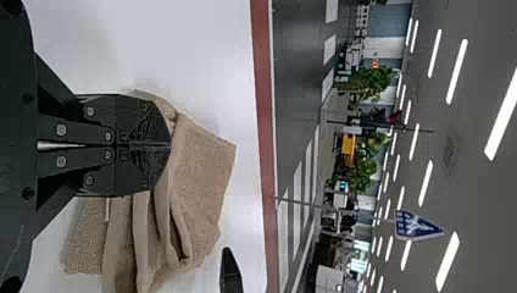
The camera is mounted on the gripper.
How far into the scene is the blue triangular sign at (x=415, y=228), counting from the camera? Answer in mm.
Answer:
2956 millimetres
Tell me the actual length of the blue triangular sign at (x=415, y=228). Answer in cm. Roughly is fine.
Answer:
51 centimetres
